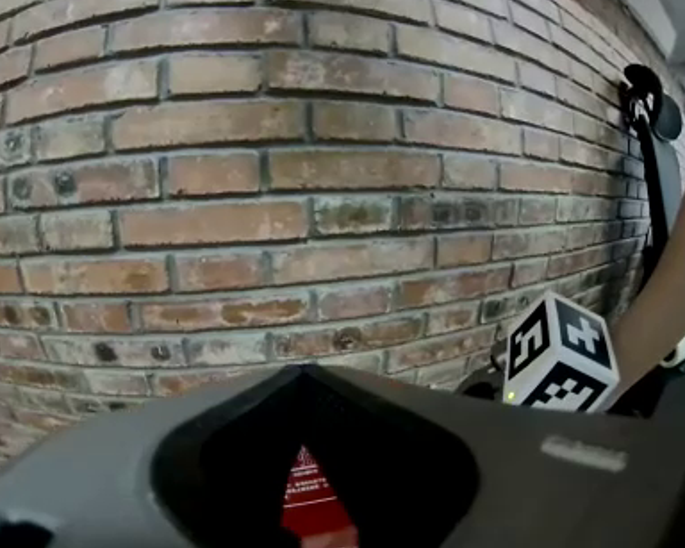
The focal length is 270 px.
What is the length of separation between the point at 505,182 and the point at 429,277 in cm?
20.7

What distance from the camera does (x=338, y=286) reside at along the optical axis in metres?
0.371

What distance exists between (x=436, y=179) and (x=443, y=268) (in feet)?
0.449

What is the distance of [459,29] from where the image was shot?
302 mm

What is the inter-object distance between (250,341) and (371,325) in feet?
0.586

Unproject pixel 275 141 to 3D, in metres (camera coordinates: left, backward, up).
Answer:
(0.075, -0.284, 0.155)

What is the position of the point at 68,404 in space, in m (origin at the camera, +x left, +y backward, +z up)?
(0.448, -0.301, -0.247)

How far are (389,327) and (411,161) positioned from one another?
24.6cm

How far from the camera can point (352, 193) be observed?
1.093 ft

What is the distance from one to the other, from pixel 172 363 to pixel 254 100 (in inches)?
14.60

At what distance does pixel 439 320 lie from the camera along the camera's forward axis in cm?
45.3

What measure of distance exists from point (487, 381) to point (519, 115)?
0.417 meters

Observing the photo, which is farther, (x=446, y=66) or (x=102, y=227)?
(x=446, y=66)

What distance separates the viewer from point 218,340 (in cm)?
34.3

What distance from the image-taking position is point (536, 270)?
1.661 ft

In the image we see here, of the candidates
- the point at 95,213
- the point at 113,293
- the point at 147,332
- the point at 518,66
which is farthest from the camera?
the point at 518,66

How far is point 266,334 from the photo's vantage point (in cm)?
36.2

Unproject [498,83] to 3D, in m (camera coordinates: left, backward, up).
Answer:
(-0.265, -0.350, 0.293)

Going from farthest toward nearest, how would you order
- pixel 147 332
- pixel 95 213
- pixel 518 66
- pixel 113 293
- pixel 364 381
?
pixel 518 66 → pixel 147 332 → pixel 113 293 → pixel 95 213 → pixel 364 381

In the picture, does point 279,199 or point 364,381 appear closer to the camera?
point 364,381

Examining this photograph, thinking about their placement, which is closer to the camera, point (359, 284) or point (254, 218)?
point (254, 218)

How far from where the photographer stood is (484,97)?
1.147 feet

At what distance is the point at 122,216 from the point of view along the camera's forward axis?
0.250 m
